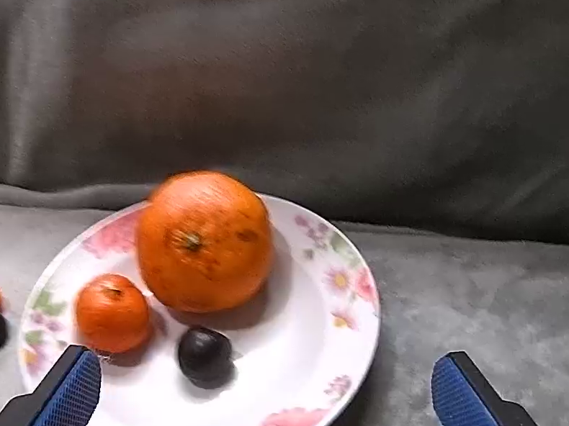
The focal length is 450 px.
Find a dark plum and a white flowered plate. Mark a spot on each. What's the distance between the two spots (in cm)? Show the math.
Dark plum: pixel (203, 356), depth: about 19.9 cm
White flowered plate: pixel (316, 345), depth: about 20.5 cm
Gap across the image: about 5.3 cm
Depth gap = 20.5 - 19.9 = 0.6 cm
Total distance = sqrt(gap across the image^2 + depth gap^2) = sqrt(5.3^2 + 0.6^2) = 5.3 cm
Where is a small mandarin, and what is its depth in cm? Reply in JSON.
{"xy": [112, 314], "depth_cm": 20.1}
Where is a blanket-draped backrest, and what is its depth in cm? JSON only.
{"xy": [260, 52], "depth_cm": 23.4}
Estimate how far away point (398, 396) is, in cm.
19.4
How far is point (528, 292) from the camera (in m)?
0.23
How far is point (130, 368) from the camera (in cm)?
21.3
